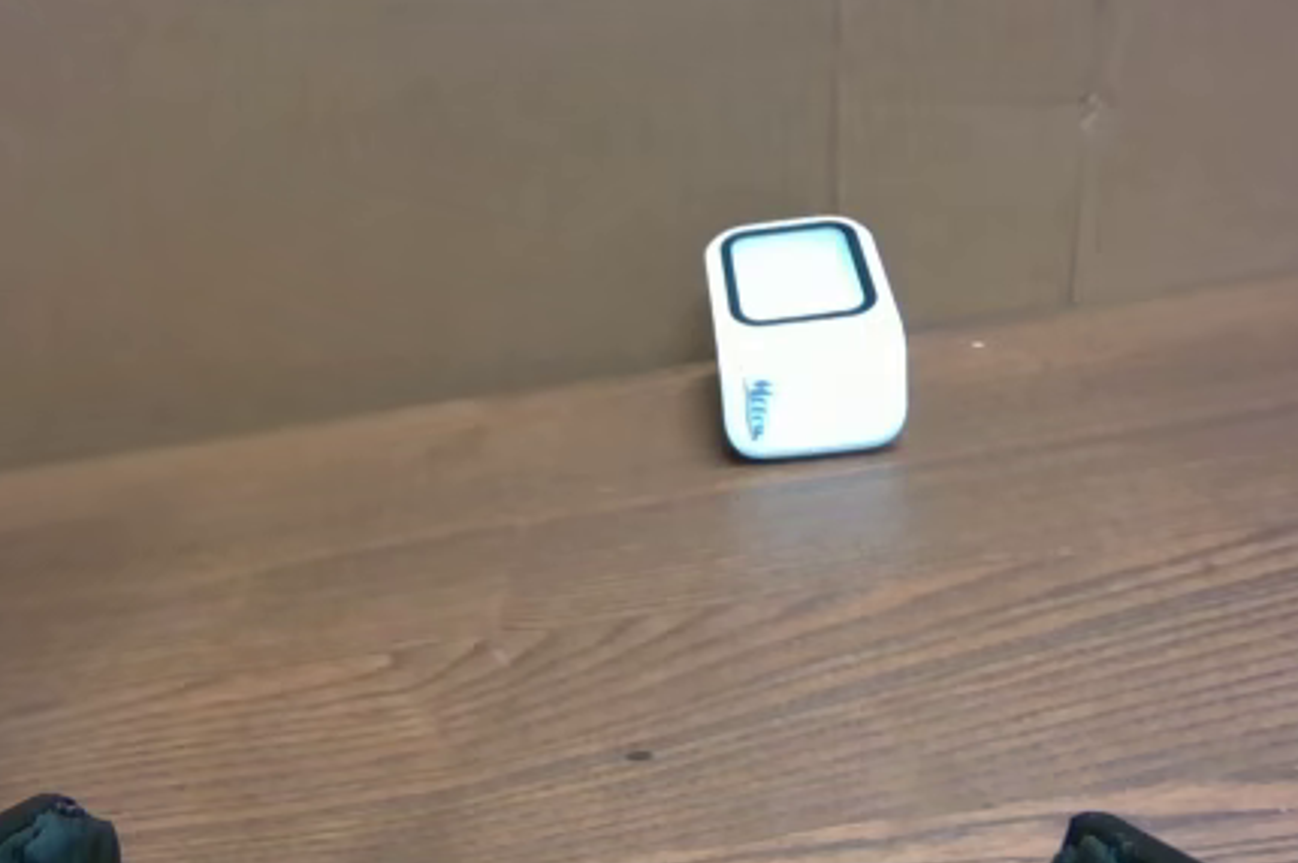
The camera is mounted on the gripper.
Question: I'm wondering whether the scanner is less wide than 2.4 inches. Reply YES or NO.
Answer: NO.

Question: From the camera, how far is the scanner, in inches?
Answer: 18.9 inches.

